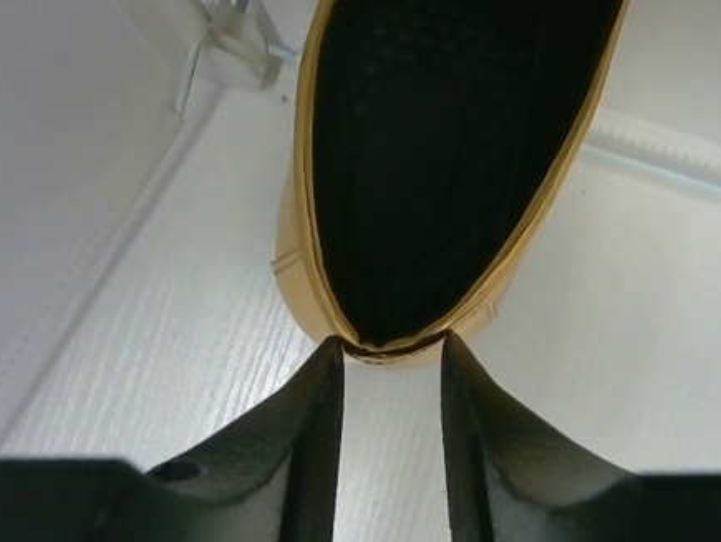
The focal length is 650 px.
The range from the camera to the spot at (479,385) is 0.111 metres.
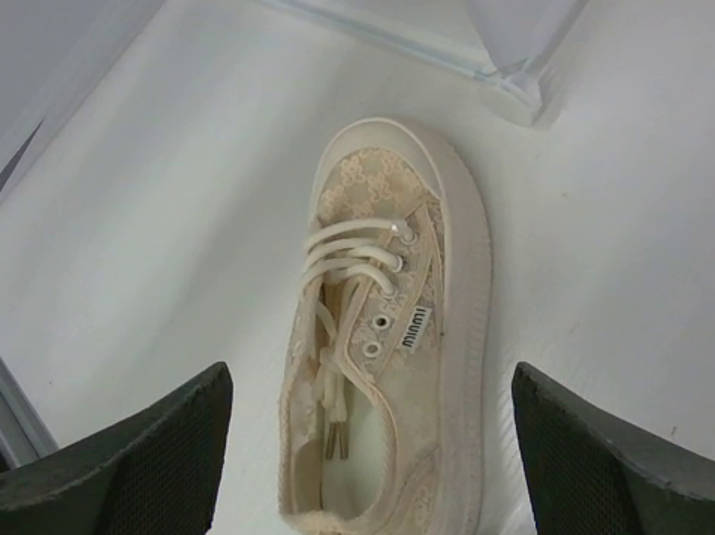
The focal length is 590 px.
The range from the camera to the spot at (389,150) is 0.317 metres.
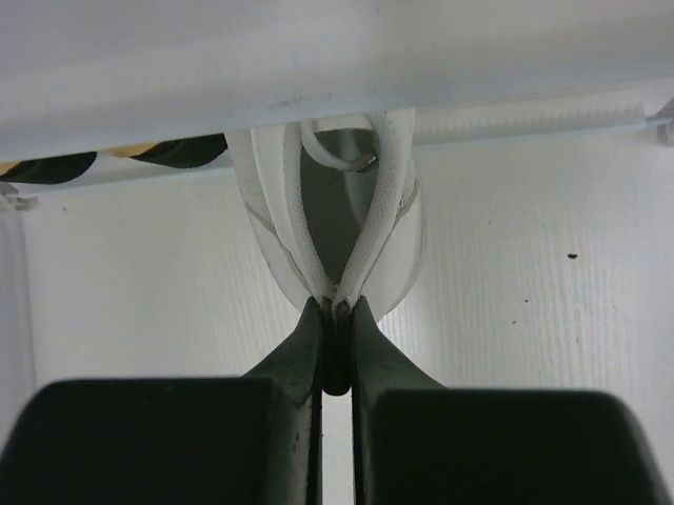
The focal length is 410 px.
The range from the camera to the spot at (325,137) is 0.145 metres.
